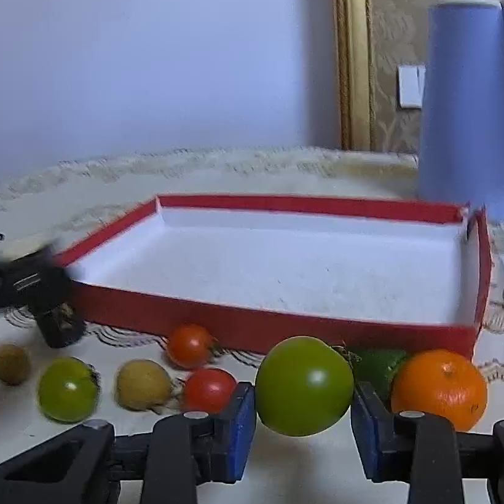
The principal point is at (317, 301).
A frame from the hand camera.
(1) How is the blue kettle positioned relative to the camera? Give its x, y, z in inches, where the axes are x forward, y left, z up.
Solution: [15.4, -7.4, 6.7]
